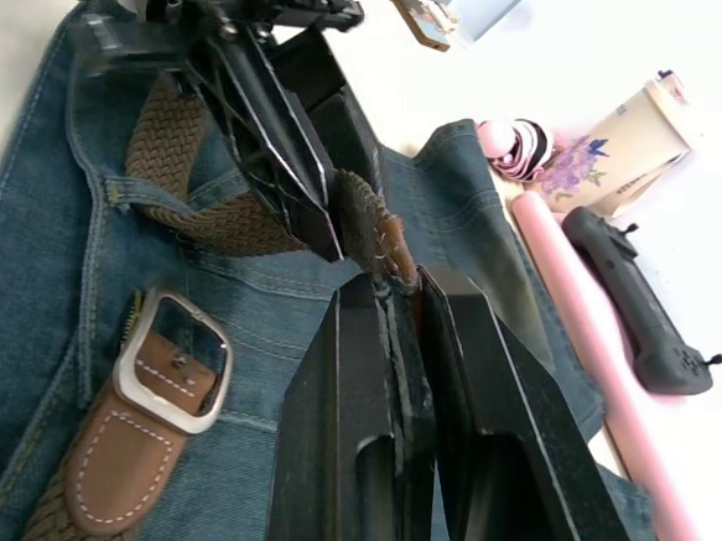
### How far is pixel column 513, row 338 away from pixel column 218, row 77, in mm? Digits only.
118

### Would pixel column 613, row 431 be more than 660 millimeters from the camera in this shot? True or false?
False

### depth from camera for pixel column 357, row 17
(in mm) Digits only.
182

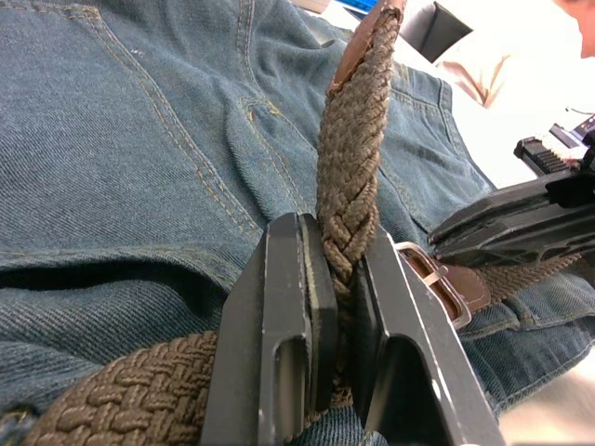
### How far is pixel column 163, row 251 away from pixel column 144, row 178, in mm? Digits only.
51

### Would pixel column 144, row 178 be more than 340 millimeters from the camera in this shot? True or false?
False

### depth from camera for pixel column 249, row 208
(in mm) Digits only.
178

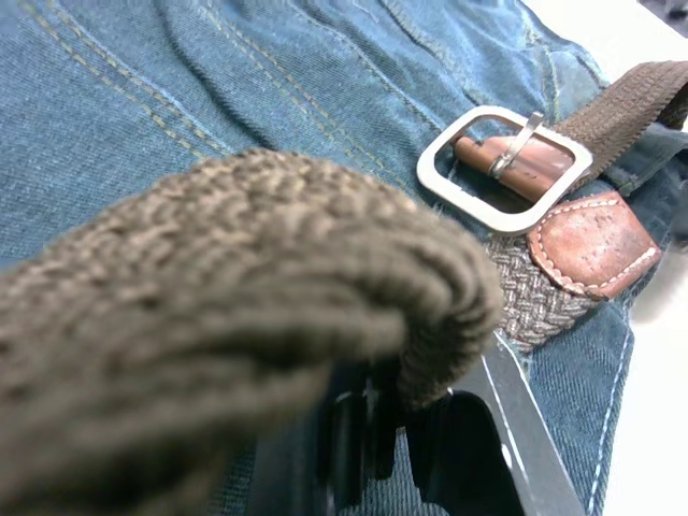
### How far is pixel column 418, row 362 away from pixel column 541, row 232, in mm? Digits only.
92

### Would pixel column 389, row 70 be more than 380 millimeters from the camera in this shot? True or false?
False

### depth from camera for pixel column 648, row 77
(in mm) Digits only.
189

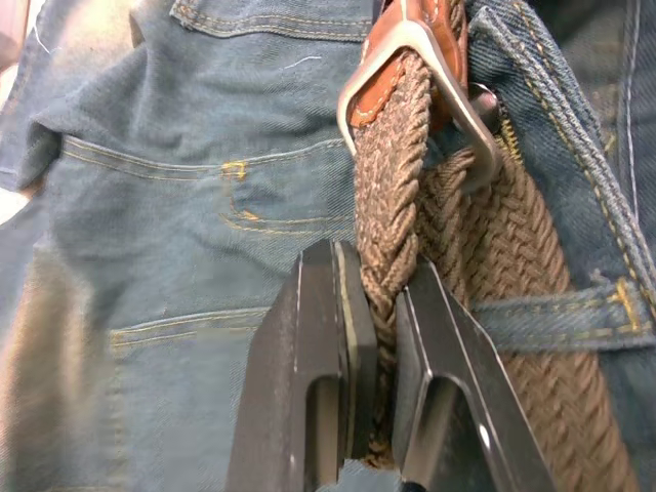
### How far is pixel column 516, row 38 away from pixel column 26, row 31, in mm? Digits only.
464

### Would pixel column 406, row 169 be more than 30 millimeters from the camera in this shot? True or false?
True

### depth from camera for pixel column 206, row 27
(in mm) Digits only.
264

